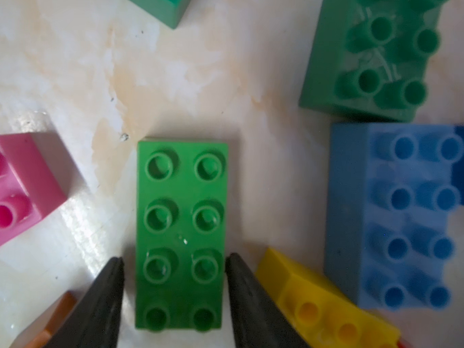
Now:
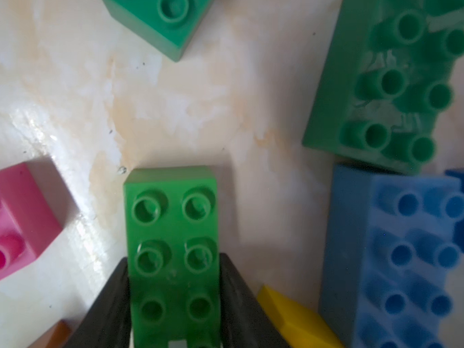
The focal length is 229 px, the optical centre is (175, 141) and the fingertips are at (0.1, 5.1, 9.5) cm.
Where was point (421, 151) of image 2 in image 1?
[413, 94]
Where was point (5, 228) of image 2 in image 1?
[12, 188]
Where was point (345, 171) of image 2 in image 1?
[341, 127]
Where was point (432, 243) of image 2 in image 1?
[430, 187]
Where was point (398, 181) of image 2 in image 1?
[393, 128]
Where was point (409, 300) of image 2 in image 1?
[411, 246]
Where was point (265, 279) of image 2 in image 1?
[269, 242]
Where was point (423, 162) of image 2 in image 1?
[416, 105]
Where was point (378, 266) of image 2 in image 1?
[379, 213]
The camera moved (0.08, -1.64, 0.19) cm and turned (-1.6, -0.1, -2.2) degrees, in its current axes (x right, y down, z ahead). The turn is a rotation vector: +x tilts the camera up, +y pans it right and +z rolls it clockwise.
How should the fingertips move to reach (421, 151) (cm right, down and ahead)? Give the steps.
Match in image 1: (413, 94)
Lens distortion: small
Corrected for the turn = (413, 94) rotated by (1.6, 0.1, 2.2) degrees = (417, 96)
Disparity in y = 96 - 151 = -55 px
Pixels from centre = 96 - 141 = -45 px
Depth = (focal length · move down - pixels from centre · move ahead) / disparity = (229 · (-1.64) - (-45) · 0.19) / (-55) = (-375.56 - (-8.55)) / (-55) = -367.01 / (-55) = 6.7 cm
Right of the camera = (x - centre x) · depth / focal length = (421 - 175) · 6.7 / 229 = 7.2 cm
Down from the camera = (y - centre y) · depth / focal length = (151 - 141) · 6.7 / 229 = 0.3 cm
From the fingertips = (right, down, depth) - fingertips = (7.2, 0.3, 6.7) - (0.1, 5.1, 9.5) = (7.1, -4.8, -2.8) cm
Is that point where the fingertips would close? no
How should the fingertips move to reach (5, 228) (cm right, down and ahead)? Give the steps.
Match in image 1: (12, 188)
Lens distortion: small
Corrected for the turn = (12, 188) rotated by (1.6, 0.1, 2.2) degrees = (12, 175)
Disparity in y = 175 - 228 = -53 px
Pixels from centre = 175 - 141 = 34 px
Depth = (focal length · move down - pixels from centre · move ahead) / disparity = (229 · (-1.64) - 34 · 0.19) / (-53) = (-375.56 - 6.46) / (-53) = -382.02 / (-53) = 7.2 cm
Right of the camera = (x - centre x) · depth / focal length = (5 - 175) · 7.2 / 229 = -5.3 cm
Down from the camera = (y - centre y) · depth / focal length = (228 - 141) · 7.2 / 229 = 2.7 cm
From the fingertips = (right, down, depth) - fingertips = (-5.3, 2.7, 7.2) - (0.1, 5.1, 9.5) = (-5.4, -2.4, -2.3) cm
Is that point where the fingertips would close? no
